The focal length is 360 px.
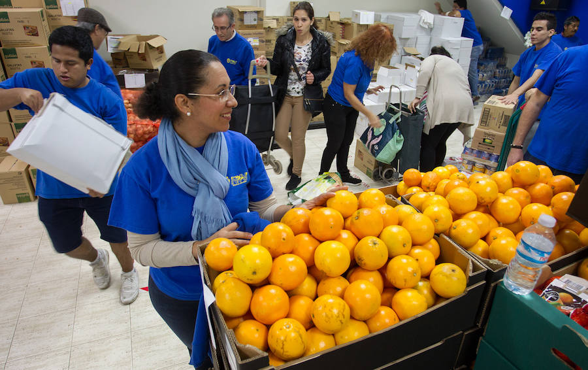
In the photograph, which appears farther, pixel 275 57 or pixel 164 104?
pixel 275 57

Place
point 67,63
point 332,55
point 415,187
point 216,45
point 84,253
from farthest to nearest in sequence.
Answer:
point 332,55, point 216,45, point 84,253, point 67,63, point 415,187

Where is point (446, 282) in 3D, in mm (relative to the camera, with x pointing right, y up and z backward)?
(454, -289, -1070)

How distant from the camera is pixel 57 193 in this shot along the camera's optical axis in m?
2.14

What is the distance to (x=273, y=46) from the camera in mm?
5766

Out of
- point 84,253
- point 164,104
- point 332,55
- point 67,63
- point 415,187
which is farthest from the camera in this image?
point 332,55

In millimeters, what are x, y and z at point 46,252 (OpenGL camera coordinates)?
(-2191, -597, -3180)

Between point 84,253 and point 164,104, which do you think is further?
point 84,253

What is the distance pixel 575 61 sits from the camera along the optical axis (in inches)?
91.0

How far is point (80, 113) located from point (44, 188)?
2.34 ft

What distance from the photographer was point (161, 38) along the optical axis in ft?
16.1

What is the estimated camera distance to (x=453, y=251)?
1.24 metres

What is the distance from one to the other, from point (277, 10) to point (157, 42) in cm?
216

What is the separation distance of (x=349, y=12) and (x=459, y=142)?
3.32 meters

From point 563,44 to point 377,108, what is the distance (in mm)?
2903

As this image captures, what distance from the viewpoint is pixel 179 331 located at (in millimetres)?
1646

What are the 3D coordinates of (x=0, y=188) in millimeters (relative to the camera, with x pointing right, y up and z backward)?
(-3062, -37, -3752)

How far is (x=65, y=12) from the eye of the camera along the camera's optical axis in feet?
14.4

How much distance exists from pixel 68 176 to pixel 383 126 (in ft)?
10.1

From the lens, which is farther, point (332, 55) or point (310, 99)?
point (332, 55)

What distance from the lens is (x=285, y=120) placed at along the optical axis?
408cm

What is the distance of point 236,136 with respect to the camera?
1541 mm

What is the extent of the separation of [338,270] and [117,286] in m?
2.38
